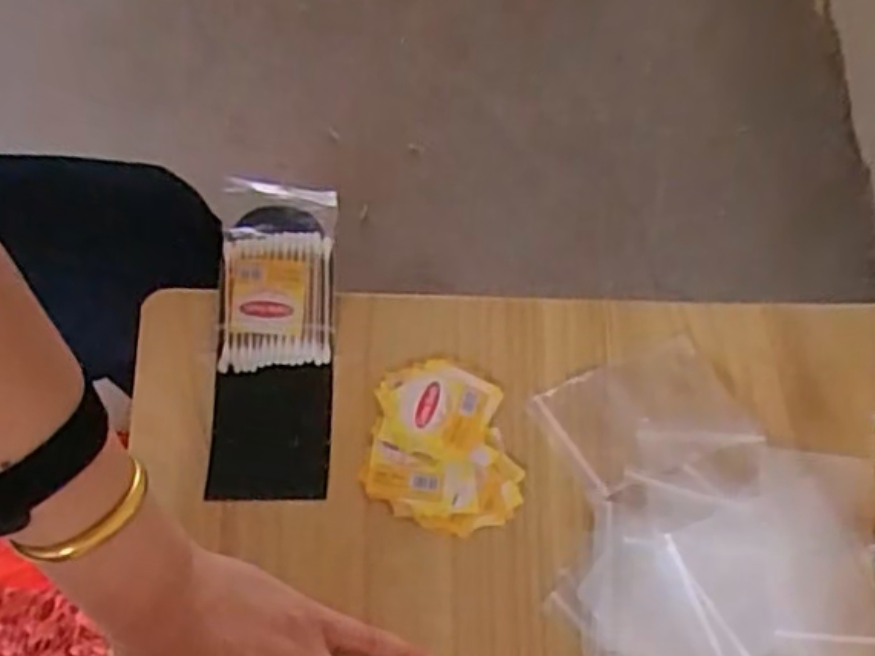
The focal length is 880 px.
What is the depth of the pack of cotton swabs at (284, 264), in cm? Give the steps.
Edges: (283, 184), (273, 368)
Real span ≈ 10.2 cm
Apparent span = √((283 − 273)² + (368 − 184)²) = 184 px
Depth = focal length × real span ÷ apparent span = 880 × 10.2 ÷ 184 = 48.8 cm
